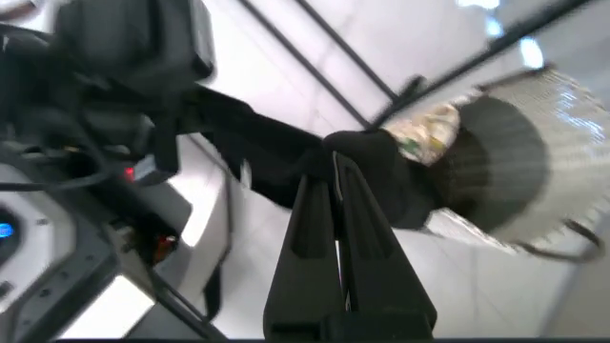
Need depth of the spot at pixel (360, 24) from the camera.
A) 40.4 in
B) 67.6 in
A
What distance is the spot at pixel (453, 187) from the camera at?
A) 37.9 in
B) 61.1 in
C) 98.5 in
A
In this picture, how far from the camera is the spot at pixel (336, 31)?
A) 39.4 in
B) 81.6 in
A
